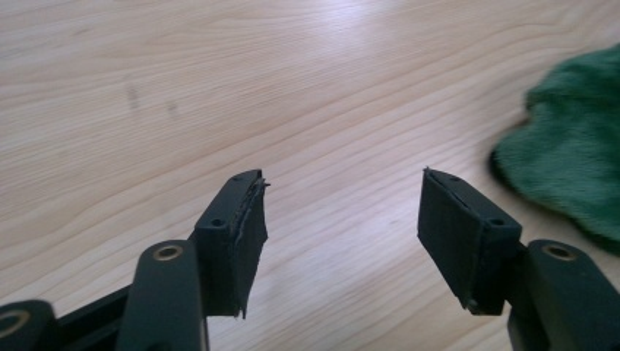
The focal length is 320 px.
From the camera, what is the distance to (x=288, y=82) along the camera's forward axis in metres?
0.207

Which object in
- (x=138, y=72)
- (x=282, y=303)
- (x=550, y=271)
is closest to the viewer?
(x=550, y=271)

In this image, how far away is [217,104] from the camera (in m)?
0.197

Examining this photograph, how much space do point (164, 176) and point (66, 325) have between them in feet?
0.400

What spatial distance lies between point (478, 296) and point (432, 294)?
0.082 m

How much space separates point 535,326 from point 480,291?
14 millimetres

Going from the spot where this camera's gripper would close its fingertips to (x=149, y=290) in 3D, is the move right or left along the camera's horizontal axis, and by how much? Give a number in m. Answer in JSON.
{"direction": "left", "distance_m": 0.039}

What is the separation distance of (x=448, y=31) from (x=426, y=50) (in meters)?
0.029

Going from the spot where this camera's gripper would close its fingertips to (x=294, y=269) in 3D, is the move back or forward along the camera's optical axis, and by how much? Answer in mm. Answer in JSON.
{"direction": "forward", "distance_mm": 39}

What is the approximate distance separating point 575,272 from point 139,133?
0.201 meters

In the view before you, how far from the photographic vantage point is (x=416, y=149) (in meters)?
0.186

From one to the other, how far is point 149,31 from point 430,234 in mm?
232

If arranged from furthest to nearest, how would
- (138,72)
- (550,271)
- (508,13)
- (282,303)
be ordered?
(508,13) > (138,72) > (282,303) > (550,271)

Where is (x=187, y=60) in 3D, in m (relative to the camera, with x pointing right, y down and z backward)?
(-0.082, -0.077, -0.213)

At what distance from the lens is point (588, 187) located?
16.8 centimetres

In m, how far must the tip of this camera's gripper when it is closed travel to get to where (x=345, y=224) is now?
0.054

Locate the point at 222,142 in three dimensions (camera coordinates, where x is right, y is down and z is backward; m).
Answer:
(-0.051, -0.019, -0.184)

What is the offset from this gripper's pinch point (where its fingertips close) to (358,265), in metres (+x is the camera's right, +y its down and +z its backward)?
(0.014, 0.036, -0.041)

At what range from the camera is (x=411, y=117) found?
19.7 centimetres

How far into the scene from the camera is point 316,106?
0.652 feet

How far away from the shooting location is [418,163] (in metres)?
0.182

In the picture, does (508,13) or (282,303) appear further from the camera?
(508,13)

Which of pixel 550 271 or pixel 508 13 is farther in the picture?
pixel 508 13

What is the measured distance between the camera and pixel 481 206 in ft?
0.254

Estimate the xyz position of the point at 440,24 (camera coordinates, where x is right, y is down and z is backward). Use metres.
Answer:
(0.099, -0.115, -0.239)

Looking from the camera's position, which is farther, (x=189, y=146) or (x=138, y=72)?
(x=138, y=72)

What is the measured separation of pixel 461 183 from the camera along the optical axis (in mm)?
91
